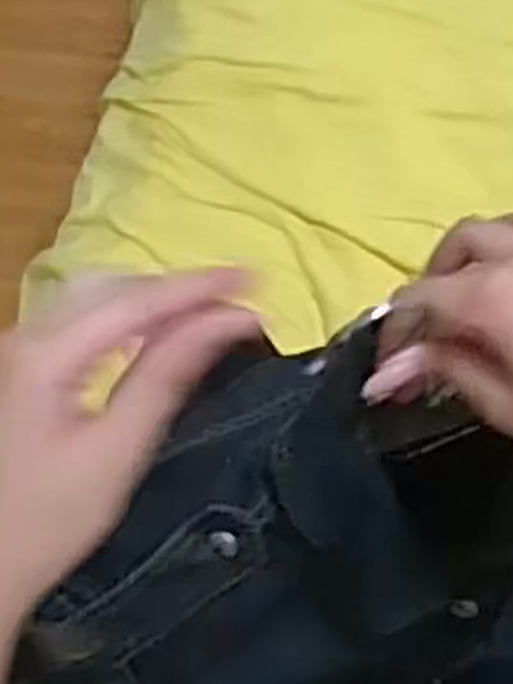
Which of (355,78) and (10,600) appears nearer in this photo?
(10,600)

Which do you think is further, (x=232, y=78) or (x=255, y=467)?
(x=232, y=78)

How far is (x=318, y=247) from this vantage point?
1031 mm

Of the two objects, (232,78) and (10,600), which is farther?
(232,78)

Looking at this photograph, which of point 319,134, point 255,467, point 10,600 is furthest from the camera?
point 319,134

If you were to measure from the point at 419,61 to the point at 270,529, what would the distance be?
2.259 feet

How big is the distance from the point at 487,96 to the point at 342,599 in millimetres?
632

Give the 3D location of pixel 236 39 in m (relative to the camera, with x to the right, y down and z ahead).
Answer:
(-0.020, -0.311, 1.118)

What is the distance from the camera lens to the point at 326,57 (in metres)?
1.098

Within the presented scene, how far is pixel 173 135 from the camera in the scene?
1.103 metres

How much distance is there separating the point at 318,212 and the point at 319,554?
577 millimetres

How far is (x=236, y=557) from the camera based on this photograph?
20.15 inches

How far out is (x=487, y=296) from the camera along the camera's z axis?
0.388 metres

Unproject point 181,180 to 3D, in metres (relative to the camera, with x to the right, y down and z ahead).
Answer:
(-0.073, -0.160, 1.083)

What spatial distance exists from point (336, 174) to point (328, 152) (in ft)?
0.090

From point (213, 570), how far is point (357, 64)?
27.64 inches

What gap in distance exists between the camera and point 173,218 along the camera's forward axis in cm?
106.6

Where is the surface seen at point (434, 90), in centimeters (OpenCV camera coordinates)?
(17.5, -24.9, 106.0)

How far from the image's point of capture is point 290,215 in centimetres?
105.7

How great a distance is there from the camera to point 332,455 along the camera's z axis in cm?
50.2

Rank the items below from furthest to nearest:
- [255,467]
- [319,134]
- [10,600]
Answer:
[319,134]
[255,467]
[10,600]

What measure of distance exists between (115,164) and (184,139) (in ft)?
0.244

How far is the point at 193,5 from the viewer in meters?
1.132
